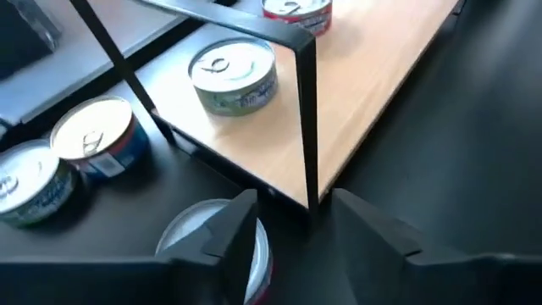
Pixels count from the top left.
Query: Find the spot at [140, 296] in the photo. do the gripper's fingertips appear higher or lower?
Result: higher
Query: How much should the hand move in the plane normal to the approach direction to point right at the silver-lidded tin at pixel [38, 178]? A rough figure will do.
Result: left by 249 mm / down by 61 mm
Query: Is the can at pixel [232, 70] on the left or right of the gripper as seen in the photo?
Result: left
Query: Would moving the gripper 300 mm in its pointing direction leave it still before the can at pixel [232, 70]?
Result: no
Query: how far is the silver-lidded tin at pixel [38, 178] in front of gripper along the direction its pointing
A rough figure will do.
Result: 153 mm
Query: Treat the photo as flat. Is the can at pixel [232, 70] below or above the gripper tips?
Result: above
